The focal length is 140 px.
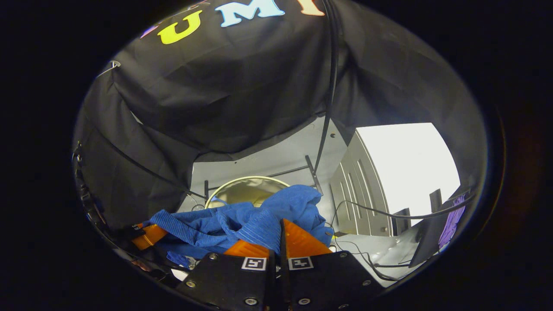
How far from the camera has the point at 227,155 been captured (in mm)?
1005

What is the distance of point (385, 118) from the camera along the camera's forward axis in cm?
62.9

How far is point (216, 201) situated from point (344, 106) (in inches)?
44.32

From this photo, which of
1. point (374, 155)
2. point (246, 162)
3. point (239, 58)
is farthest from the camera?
point (246, 162)

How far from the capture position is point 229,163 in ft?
3.315

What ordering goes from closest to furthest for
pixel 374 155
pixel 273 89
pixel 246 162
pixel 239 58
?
pixel 374 155, pixel 239 58, pixel 273 89, pixel 246 162

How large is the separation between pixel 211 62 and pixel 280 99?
47.8 centimetres

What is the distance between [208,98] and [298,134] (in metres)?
0.721

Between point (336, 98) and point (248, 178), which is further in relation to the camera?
point (336, 98)

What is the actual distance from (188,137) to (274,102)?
0.609m

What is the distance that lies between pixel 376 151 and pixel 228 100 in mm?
723

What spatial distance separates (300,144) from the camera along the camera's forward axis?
1017mm

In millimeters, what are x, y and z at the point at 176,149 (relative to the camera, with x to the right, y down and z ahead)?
(-708, -74, 785)

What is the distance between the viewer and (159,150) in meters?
0.661

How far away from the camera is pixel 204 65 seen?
1.446 feet

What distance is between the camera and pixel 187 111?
60.5cm

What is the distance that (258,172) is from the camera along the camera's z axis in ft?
3.083

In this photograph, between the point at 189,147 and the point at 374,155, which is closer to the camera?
the point at 374,155

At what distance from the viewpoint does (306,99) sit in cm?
83.8

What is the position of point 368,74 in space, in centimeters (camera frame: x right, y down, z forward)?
(55.6, -58.7, 54.6)

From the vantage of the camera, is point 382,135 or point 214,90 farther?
point 214,90

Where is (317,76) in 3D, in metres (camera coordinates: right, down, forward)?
(0.253, -0.590, 0.699)

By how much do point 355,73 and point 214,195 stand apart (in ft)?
3.840
